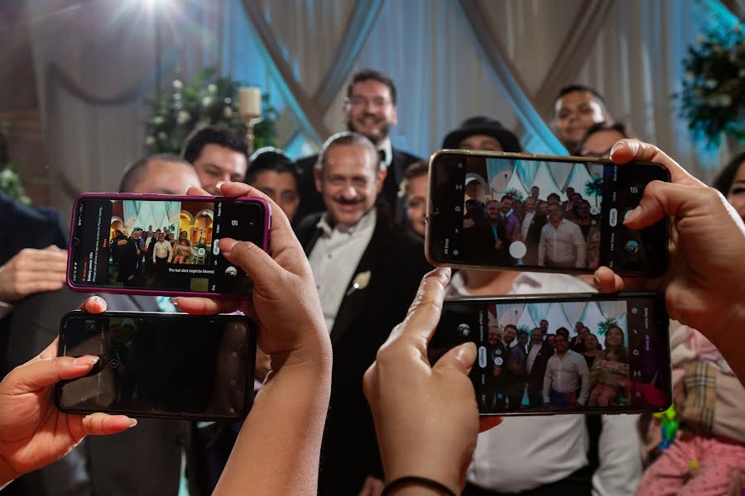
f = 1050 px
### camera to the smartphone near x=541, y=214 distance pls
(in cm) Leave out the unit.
73.5

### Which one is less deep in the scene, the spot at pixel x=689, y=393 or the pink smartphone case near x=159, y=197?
pink smartphone case near x=159, y=197

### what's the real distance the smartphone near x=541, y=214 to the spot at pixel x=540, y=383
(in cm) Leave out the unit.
11.8

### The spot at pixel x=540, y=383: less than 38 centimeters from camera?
nope

